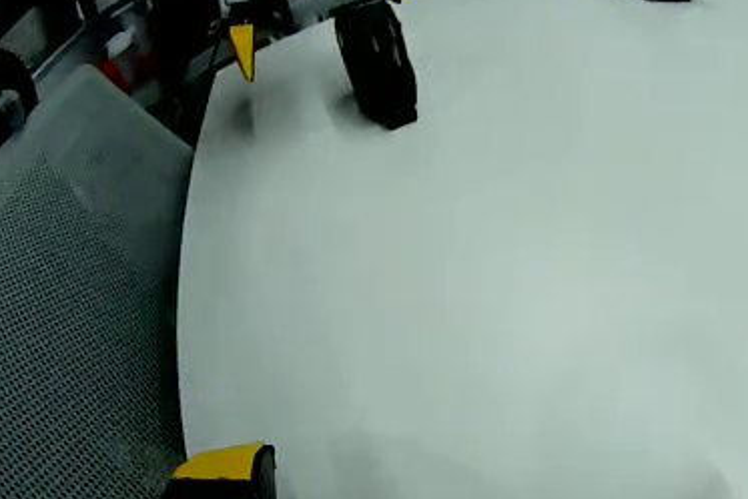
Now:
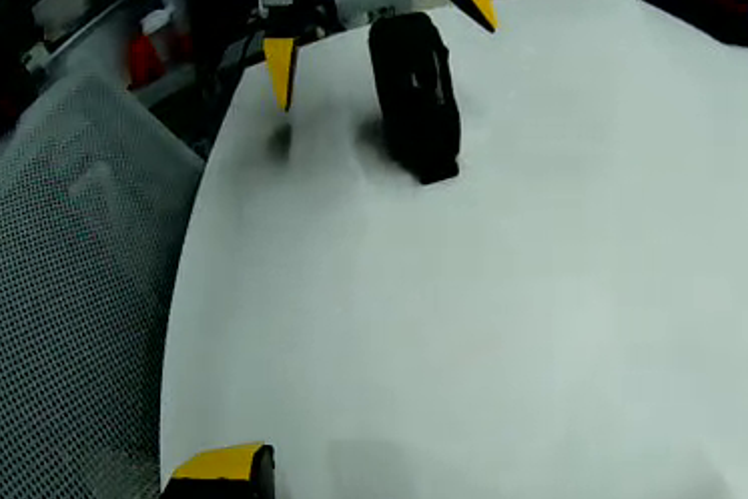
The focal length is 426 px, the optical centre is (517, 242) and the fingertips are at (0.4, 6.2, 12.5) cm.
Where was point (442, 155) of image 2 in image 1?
[402, 103]
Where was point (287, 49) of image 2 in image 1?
[249, 35]
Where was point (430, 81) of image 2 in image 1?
[387, 45]
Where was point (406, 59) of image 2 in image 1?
[368, 29]
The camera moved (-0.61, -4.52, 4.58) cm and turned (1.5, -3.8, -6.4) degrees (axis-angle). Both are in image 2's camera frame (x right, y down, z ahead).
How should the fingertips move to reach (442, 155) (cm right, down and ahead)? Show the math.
Match in image 1: (402, 103)
Lens distortion: too large to triangulate
Depth ≈ 24.9 cm
Right of the camera ≈ -4.5 cm
Down from the camera ≈ -5.2 cm
From the fingertips = (right, down, depth) − fingertips = (-4.5, -5.2, 24.9) − (0.4, 6.2, 12.5) = (-4.9, -11.4, 12.4) cm
If I closed now, would that point be between the fingertips? no
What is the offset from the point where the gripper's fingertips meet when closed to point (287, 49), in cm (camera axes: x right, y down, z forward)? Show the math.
Match in image 1: (249, 35)
Lens distortion: too large to triangulate
Depth ≈ 22.0 cm
Right of the camera ≈ -14.5 cm
Down from the camera ≈ -12.2 cm
From the fingertips = (right, down, depth) − fingertips = (-14.5, -12.2, 22.0) − (0.4, 6.2, 12.5) = (-14.9, -18.4, 9.5) cm
If I closed now, would that point be between the fingertips? no
